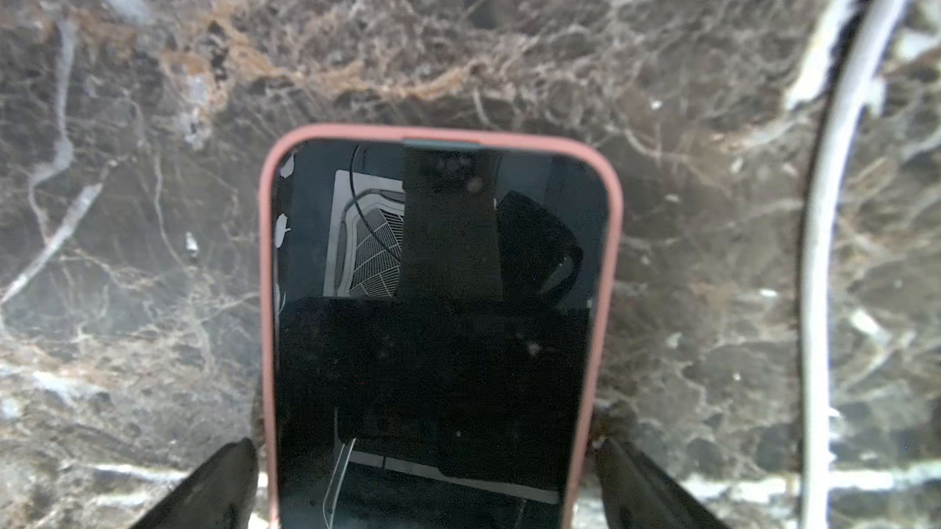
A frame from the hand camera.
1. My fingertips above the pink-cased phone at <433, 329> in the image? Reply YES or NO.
NO
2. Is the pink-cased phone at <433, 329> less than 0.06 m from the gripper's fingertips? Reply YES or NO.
YES
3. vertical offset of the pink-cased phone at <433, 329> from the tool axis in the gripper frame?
up 0.031 m
